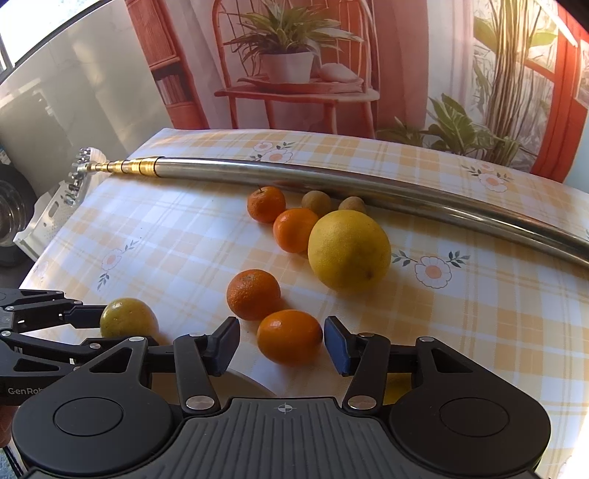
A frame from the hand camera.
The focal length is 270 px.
Is it more than 17 cm from the camera to the counter seen at column 166, row 240? Return a boolean.
True

What's the camera's distance to the spot at column 160, row 140?
Approximately 45.7 cm

Give the depth of the spot at column 230, row 253 relative to the camera.
Approximately 23.8 cm

From the camera's point of view, is the spot at column 322, row 285 more than 8.7 cm away? Return a boolean.
True

What's the range from the camera to the spot at column 275, row 350?
Approximately 15.4 cm

